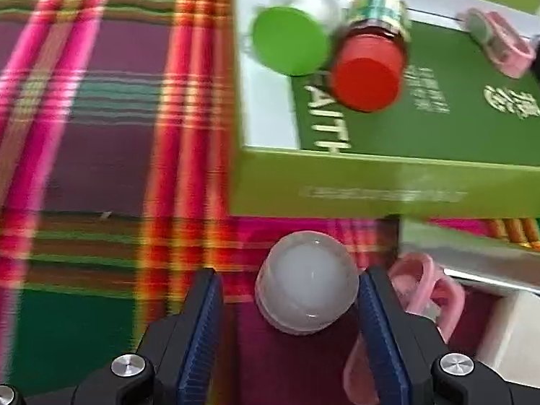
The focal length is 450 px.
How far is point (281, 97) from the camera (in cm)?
17.9
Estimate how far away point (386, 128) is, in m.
0.181
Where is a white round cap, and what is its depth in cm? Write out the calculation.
Pixel: (306, 281)
Opposite edges: (261, 313), (347, 251)
Apparent span = √((347 - 261)² + (313 - 251)²) = 106 px
True span ≈ 3.0 cm
Depth = focal length · true span / apparent span = 450 · 3.0 / 106 = 12.7 cm
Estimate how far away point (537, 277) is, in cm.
14.1
